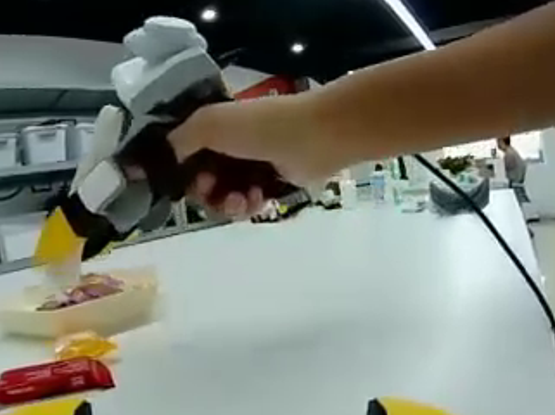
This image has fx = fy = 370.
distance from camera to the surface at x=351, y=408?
around 15.9cm
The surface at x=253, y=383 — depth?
around 19.8cm
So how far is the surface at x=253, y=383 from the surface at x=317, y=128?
around 15.8cm
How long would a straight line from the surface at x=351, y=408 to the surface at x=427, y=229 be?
around 63.0cm
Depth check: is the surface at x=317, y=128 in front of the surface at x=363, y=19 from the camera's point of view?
yes
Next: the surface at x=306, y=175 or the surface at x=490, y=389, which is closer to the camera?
the surface at x=490, y=389
